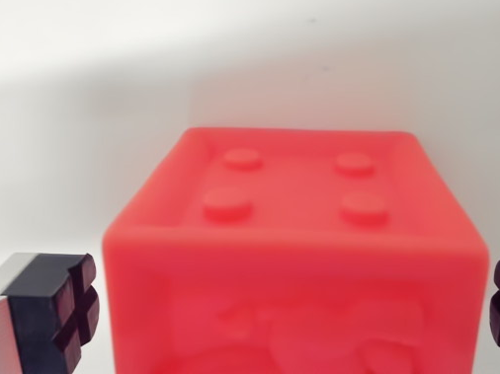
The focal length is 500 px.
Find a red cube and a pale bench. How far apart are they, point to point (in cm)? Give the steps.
Red cube: pixel (295, 256), depth ≈ 7.3 cm
Pale bench: pixel (297, 20), depth ≈ 11.2 cm
Gap in the image plane ≈ 4.4 cm
Depth gap = 11.2 − 7.3 = 3.9 cm
Distance = √(gap in the image plane² + depth gap²) = √(4.4² + 3.9²) = 5.9 cm
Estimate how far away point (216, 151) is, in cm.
10.7
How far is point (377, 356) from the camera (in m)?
0.08
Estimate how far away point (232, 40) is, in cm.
11.3
